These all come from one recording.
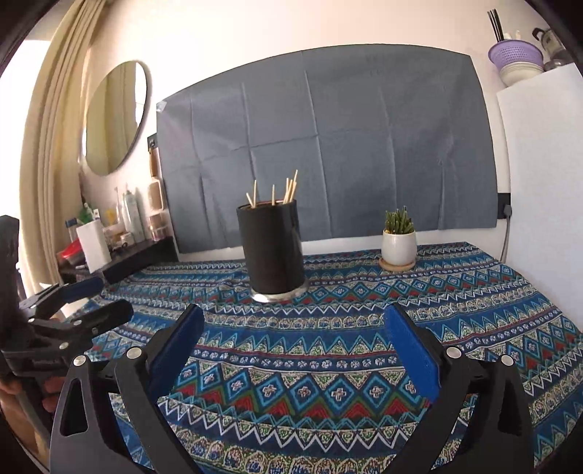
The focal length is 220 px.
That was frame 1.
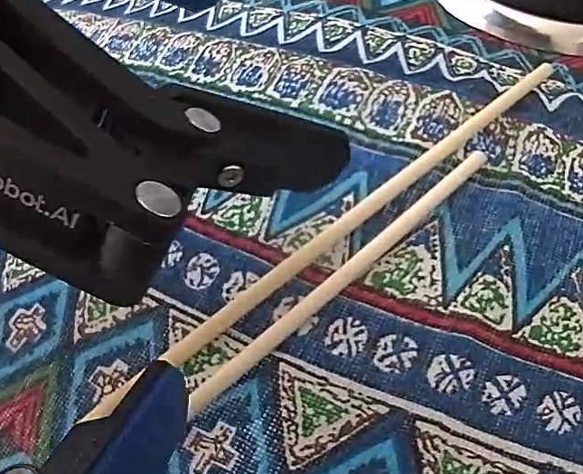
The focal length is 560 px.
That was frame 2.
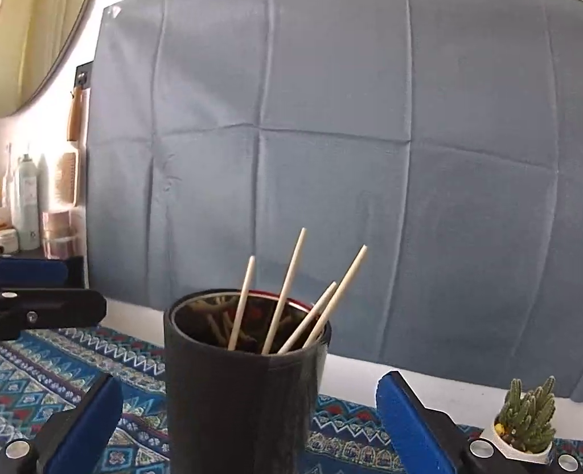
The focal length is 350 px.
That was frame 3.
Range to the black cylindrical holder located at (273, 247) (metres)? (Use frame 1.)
Maybe 0.359 metres.
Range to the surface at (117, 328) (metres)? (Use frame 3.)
The camera is 0.618 metres from the surface at (117, 328).
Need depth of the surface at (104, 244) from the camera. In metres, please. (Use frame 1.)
Somewhere near 0.547 metres.
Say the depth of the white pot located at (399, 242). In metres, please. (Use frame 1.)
Around 0.401 metres.
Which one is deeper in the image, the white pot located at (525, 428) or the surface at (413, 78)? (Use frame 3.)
The more distant is the surface at (413, 78).
